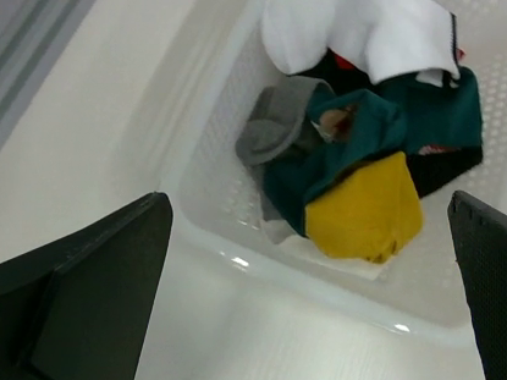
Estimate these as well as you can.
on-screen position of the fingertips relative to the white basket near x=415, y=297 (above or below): above
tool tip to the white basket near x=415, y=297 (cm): 31
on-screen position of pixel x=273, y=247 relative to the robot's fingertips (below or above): below
